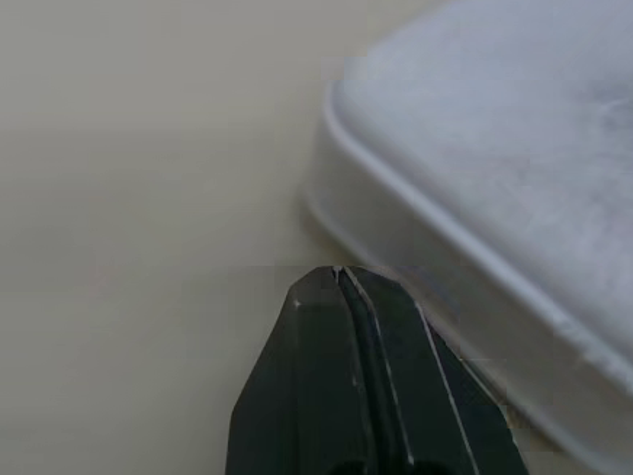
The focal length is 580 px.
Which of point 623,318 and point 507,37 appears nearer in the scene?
point 623,318

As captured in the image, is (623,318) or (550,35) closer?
(623,318)

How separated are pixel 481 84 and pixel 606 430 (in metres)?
0.054

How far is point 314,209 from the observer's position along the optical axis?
104 millimetres

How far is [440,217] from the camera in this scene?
0.270 ft

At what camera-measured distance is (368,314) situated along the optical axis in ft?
0.232

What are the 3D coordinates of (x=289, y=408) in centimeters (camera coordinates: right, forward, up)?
(-0.3, 6.1, -1.8)

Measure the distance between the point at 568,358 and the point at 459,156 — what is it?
0.031 metres

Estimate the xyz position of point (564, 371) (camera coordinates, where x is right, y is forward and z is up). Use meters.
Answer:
(0.033, 0.079, -0.018)

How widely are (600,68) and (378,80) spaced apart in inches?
1.49

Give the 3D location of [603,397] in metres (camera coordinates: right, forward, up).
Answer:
(0.037, 0.077, -0.021)

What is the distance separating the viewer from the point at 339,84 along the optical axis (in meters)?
0.092

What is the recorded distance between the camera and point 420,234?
0.284 feet

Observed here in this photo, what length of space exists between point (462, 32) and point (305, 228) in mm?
44

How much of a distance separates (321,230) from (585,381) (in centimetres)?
5.2

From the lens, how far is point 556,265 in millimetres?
75

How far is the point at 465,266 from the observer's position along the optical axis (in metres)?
0.083

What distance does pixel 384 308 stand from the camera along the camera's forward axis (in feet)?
0.233

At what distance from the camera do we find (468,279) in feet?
0.275
